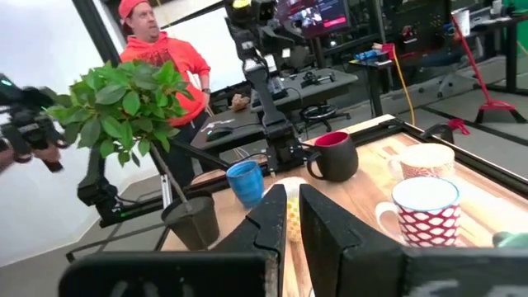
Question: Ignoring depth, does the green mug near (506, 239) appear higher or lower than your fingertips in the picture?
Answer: The green mug near (506, 239) is lower in the picture.

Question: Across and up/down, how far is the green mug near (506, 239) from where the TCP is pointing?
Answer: You'd go 247 mm to the right and 139 mm down.

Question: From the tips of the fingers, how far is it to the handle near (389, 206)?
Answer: I'd put it at 341 mm.

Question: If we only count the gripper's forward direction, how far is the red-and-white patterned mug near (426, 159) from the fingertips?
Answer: The red-and-white patterned mug near (426, 159) is 326 mm ahead.

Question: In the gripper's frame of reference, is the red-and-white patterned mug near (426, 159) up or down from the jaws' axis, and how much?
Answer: For the arm to point straight at the red-and-white patterned mug near (426, 159), its up/down shift in the gripper frame is 122 mm down.

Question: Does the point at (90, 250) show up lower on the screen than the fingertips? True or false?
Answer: True.

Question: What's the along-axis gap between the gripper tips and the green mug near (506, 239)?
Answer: Estimated 142 mm.

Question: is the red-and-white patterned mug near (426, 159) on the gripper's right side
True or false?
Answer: True

